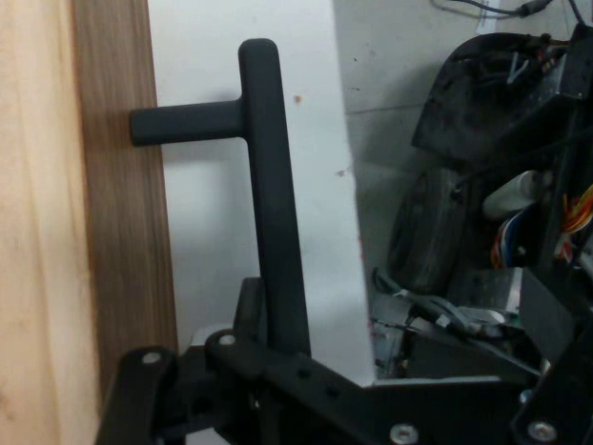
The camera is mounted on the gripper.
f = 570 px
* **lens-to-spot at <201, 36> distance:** 26.6 centimetres
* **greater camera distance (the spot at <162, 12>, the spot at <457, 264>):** the spot at <457, 264>
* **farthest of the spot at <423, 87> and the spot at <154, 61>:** the spot at <423, 87>
